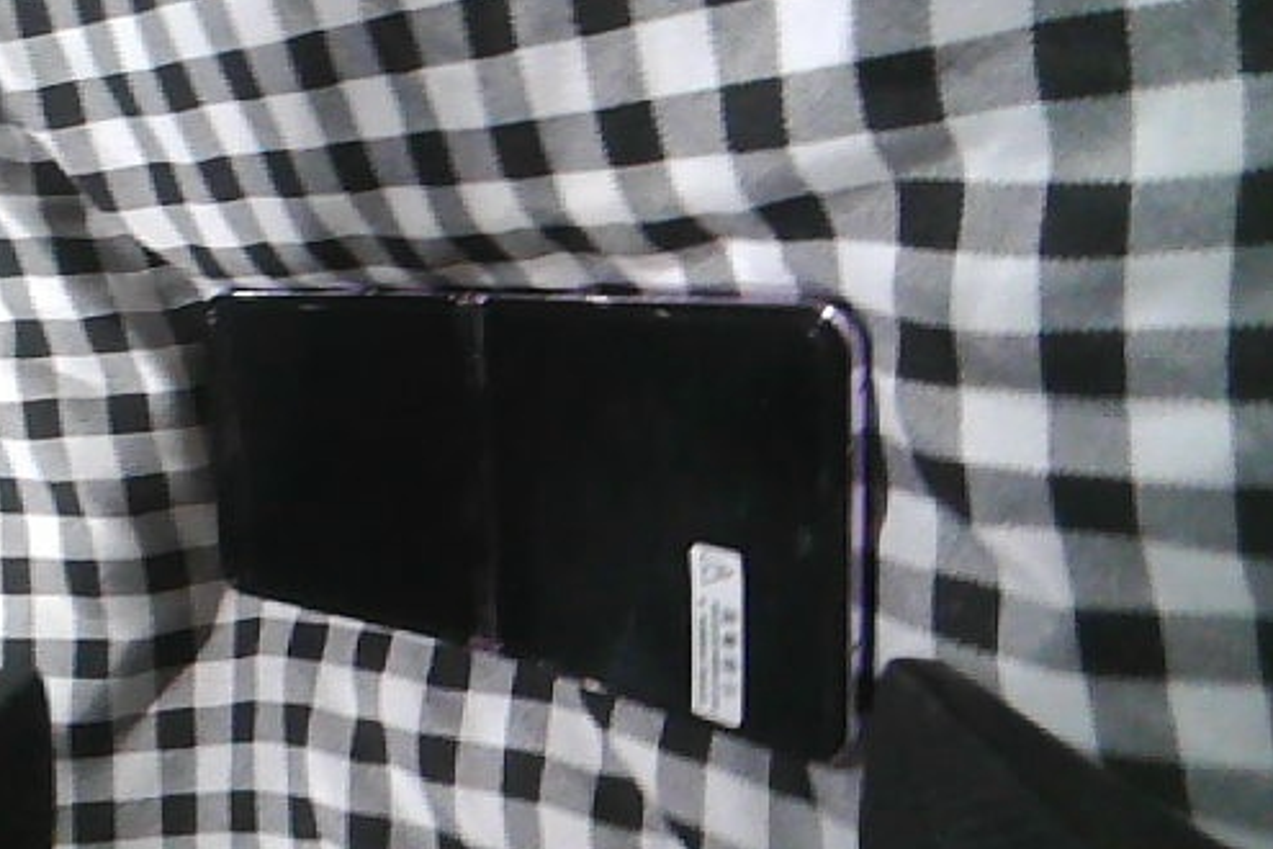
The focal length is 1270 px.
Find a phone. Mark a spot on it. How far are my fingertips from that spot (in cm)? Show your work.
Where the fingertips would meet: pixel (474, 763), depth ≈ 12.0 cm
Phone: pixel (543, 510), depth ≈ 25.1 cm
Ahead = object depth - fingertip depth = 25.1 - 12.0 = 13.1 cm
Right of the fingertips ≈ 1.4 cm
Down from the fingertips ≈ -1.7 cm
Distance = sqrt(ahead^2 + right^2 + down^2) = sqrt(13.1^2 + 1.4^2 + (-1.7)^2) = 13.3 cm
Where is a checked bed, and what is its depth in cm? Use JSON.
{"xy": [415, 96], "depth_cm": 22.1}
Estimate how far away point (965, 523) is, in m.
0.193
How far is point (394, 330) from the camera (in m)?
0.265
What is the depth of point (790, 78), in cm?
18.2
